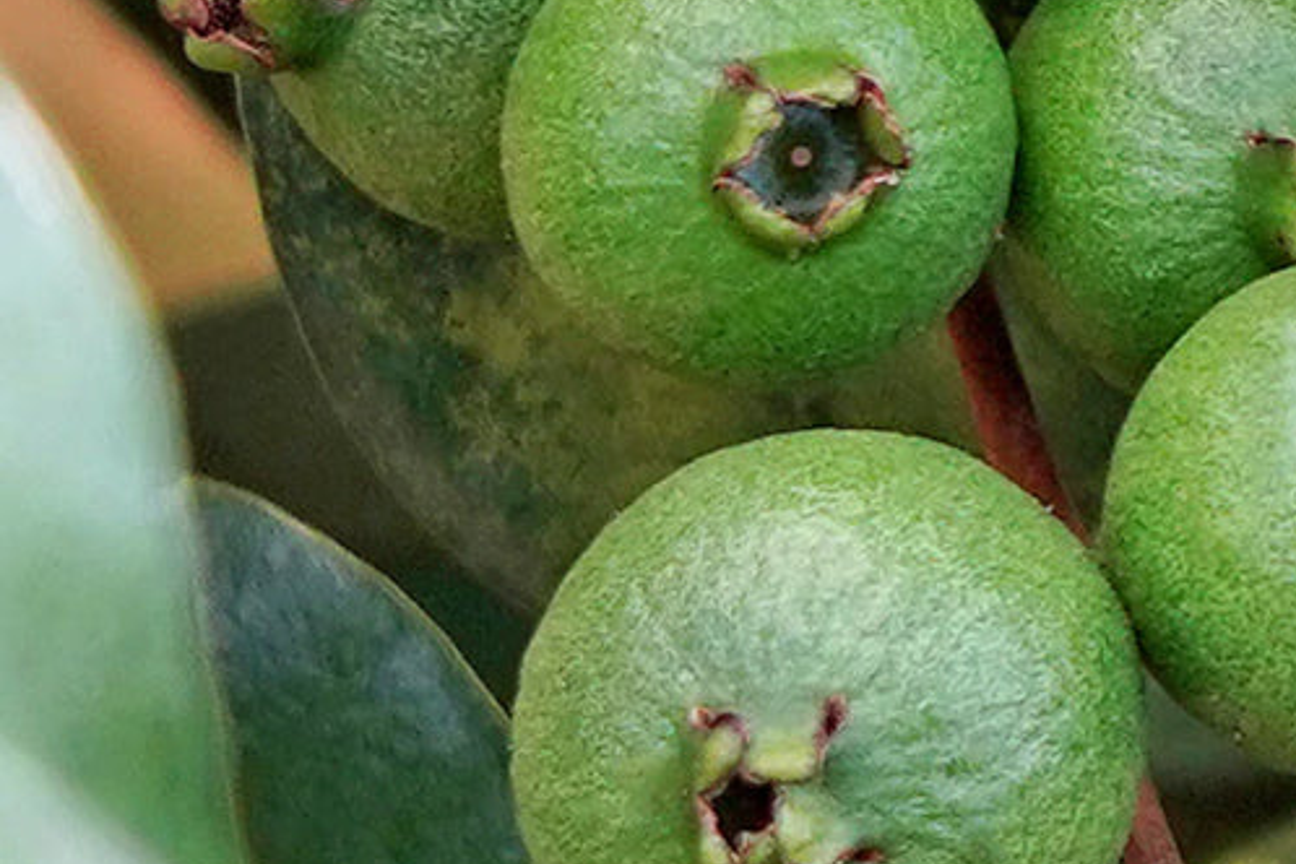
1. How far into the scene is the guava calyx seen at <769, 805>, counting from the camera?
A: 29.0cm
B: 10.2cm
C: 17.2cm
C
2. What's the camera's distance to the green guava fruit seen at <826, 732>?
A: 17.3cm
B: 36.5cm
A
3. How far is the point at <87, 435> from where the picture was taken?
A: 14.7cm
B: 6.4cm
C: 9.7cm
A
